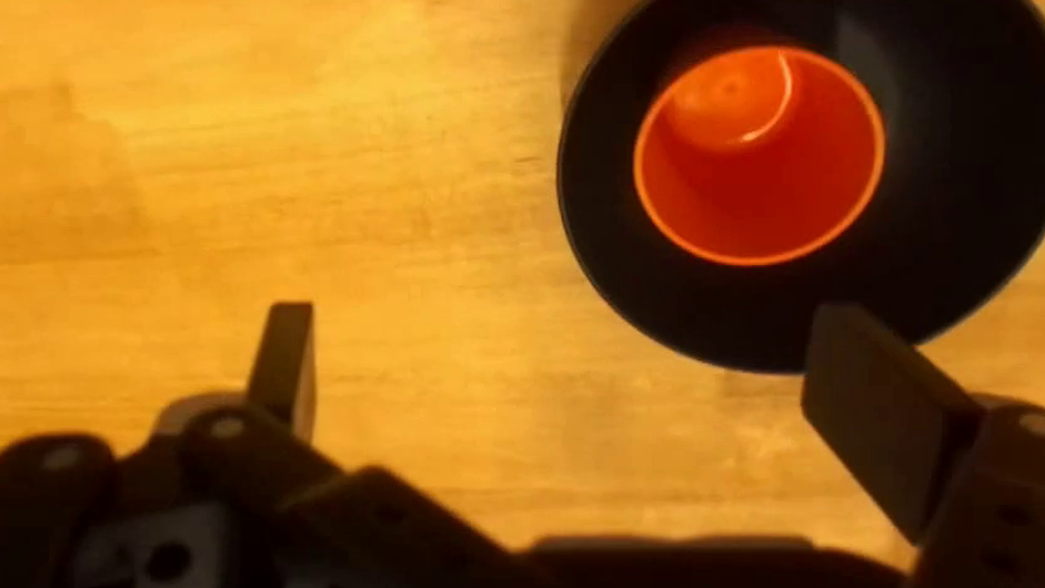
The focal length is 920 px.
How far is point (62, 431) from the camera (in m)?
0.568
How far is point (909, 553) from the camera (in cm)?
47.4
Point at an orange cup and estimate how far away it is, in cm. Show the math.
Pixel: (761, 185)
Edges: (759, 45), (759, 265)
Size in pixels = 265 - 45 = 220 px
Physical size ~ 9.3 cm
Depth = focal length * physical size / size in pixels = 920 * 9.3 / 220 = 38.9 cm
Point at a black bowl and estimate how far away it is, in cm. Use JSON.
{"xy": [981, 111], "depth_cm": 34.6}
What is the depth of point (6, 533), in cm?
9.4
